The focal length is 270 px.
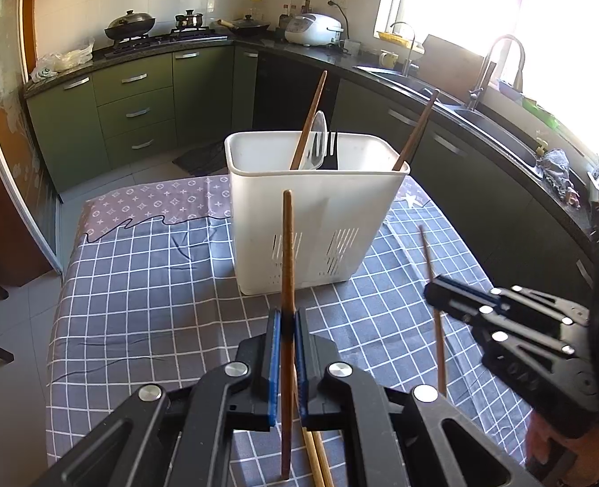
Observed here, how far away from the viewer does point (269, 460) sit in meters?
0.177

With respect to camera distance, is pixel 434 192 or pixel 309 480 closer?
pixel 309 480

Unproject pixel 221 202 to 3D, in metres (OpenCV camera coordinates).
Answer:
(-0.111, -0.058, 0.378)

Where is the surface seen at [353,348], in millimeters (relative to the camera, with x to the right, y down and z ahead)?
(56, 107, 262)

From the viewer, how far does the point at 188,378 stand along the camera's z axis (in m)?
0.215

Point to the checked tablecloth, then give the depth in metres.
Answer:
(146, 305), 0.255 metres

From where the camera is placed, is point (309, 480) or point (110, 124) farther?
point (110, 124)

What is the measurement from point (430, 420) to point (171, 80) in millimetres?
1730

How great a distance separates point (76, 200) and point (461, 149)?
196.4cm

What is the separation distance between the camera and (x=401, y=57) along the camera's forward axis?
1.126 meters

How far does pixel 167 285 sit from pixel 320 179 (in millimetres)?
206

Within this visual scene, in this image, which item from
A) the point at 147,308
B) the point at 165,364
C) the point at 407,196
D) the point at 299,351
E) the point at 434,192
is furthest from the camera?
the point at 434,192

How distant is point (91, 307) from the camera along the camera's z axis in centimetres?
23.7

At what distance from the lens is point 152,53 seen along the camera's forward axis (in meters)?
1.053

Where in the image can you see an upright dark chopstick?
(287, 243)

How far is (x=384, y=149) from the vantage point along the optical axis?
0.235 metres

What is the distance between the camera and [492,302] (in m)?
0.149

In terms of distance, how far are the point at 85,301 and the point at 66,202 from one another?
162.7 cm

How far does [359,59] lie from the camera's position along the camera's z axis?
3.876ft
